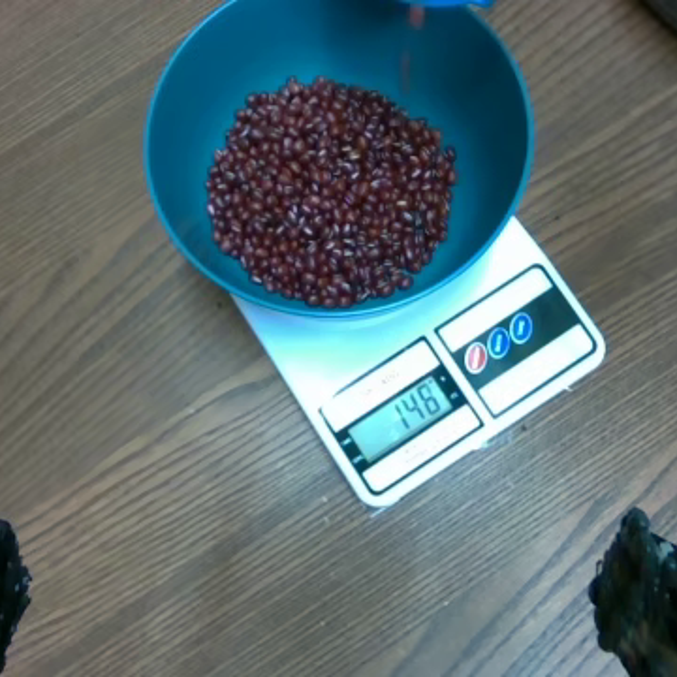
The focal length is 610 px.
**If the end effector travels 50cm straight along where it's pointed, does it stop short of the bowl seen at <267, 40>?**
No

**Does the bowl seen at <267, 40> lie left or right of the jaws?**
Left

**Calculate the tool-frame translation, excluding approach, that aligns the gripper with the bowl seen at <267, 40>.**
Left by 2.7cm / up by 7.3cm

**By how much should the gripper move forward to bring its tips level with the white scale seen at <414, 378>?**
Approx. 20.7cm

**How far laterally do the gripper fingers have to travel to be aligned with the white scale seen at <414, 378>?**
Right by 4.8cm

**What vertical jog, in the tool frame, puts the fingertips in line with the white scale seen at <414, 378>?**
Down by 8.6cm

